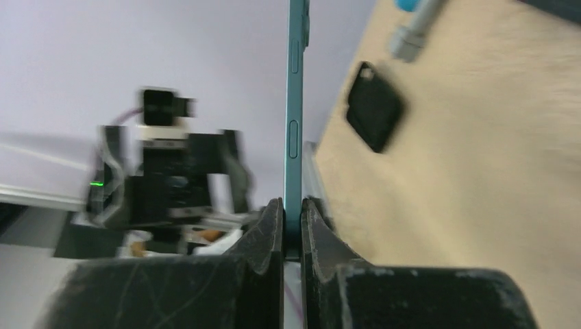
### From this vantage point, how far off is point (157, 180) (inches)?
11.7 inches

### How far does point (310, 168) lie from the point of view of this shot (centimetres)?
68.6 centimetres

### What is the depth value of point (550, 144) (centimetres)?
20.5 centimetres

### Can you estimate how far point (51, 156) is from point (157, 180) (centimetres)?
74.3 centimetres

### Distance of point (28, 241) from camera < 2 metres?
no

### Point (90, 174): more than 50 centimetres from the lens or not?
yes

